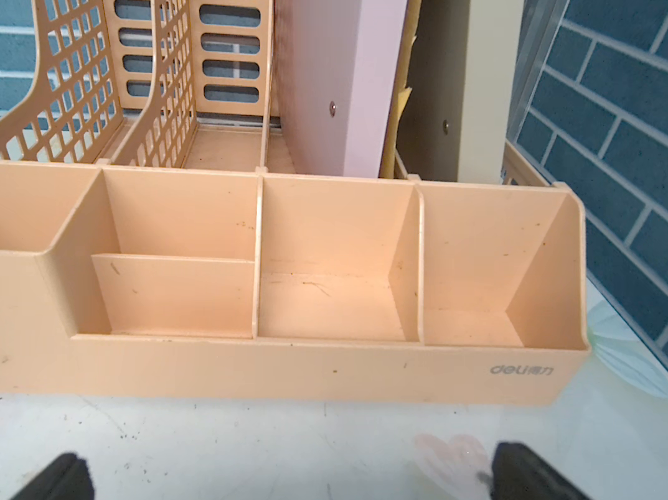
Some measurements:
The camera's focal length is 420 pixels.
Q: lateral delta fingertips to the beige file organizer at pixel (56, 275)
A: 93 mm left
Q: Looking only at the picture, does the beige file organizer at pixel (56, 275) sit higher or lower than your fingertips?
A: higher
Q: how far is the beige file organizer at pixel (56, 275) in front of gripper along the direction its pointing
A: 84 mm
